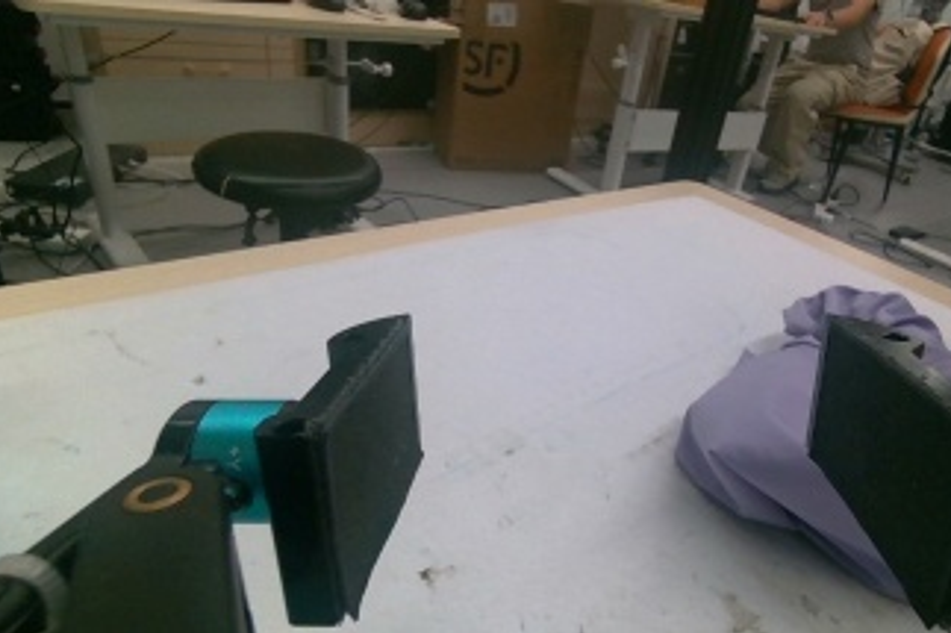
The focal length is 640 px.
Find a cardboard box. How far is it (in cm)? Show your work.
Pixel: (510, 69)
Edge pixels: (441, 78), (576, 90)
Size in pixels = √((576 − 441)² + (90 − 78)²) = 136 px
True size ≈ 54.2 cm
Distance = focal length × true size ÷ size in pixels = 640 × 54.2 ÷ 136 = 255.1 cm
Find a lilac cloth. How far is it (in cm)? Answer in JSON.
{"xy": [743, 460], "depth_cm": 26.3}
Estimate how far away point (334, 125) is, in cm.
174.5
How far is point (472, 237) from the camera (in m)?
0.489
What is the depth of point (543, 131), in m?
2.648
